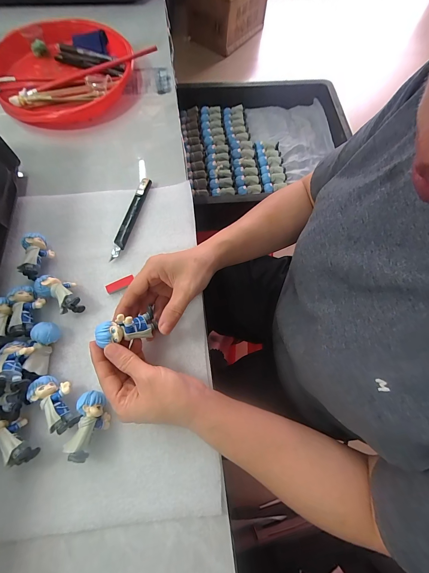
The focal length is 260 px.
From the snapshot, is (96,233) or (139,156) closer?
(96,233)

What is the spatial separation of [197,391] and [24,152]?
1.490 feet

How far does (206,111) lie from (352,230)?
70.7cm

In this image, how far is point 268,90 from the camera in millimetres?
793

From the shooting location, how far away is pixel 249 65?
2.177m

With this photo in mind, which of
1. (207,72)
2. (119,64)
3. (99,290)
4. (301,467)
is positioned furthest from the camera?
(207,72)

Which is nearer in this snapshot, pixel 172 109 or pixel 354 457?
pixel 354 457

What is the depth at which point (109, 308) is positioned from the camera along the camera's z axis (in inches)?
13.19

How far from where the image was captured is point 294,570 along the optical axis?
572 millimetres

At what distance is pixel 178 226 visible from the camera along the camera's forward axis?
1.248 ft

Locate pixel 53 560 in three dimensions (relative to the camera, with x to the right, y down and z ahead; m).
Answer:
(-0.150, 0.256, 0.247)

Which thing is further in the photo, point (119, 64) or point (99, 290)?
point (119, 64)

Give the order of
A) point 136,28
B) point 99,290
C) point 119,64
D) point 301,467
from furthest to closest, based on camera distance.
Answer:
point 136,28 → point 119,64 → point 99,290 → point 301,467

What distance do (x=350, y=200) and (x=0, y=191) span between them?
442 millimetres

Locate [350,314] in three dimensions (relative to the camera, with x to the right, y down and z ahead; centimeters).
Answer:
(12.0, 2.5, 23.4)

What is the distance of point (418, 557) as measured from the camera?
0.628 ft

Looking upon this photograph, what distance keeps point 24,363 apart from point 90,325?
0.247 feet

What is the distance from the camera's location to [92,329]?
325 millimetres

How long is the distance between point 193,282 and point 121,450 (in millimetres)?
193

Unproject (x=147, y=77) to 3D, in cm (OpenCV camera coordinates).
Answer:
(-13.1, -40.7, 51.4)

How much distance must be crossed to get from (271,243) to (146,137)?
28.4 centimetres

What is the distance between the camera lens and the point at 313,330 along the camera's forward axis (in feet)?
0.895

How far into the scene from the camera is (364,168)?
0.255 meters
